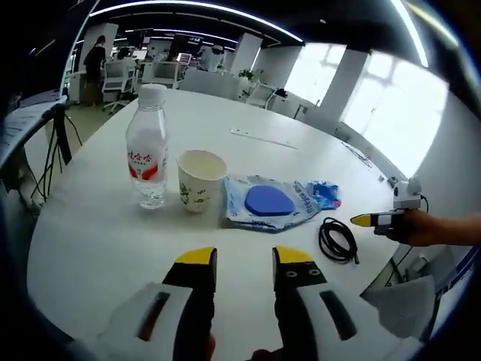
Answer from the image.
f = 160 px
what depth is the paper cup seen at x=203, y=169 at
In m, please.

0.235m.

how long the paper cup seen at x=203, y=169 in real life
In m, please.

0.091m.

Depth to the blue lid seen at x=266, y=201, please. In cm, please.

30.1cm.

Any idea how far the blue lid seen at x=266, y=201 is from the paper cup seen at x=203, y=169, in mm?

135mm.

